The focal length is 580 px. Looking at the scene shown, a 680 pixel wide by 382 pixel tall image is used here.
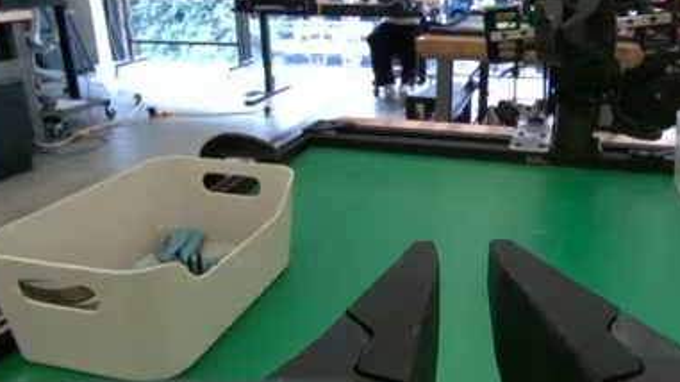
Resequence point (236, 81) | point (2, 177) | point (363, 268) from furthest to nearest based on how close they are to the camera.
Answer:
point (236, 81) → point (2, 177) → point (363, 268)

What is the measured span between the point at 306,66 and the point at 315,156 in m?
4.206

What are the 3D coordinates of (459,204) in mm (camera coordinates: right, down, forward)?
(129, 14, 608)

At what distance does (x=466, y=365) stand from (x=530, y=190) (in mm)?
321

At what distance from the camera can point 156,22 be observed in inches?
202.97

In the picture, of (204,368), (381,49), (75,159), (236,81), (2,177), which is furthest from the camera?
(236,81)

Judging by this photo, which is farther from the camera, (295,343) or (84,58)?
(84,58)

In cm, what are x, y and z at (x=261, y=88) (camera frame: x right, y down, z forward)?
(-64.5, -87.1, 496.9)

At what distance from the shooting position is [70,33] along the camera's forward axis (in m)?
4.707

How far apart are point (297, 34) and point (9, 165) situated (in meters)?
2.309

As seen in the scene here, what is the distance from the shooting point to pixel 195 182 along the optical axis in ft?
1.749

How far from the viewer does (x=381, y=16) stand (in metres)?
4.424

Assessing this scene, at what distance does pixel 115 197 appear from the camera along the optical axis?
1.607 ft

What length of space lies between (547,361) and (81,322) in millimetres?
344

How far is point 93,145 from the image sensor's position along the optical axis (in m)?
3.950

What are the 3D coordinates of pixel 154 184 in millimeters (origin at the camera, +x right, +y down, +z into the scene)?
(-160, -6, 529)

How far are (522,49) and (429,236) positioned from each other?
22.0 cm

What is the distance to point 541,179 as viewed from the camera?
66.3 centimetres

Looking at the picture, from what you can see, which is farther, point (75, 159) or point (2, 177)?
point (75, 159)

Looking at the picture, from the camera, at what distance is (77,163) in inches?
141.92

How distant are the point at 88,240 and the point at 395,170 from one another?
37.0cm

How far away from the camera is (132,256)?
51.6 centimetres
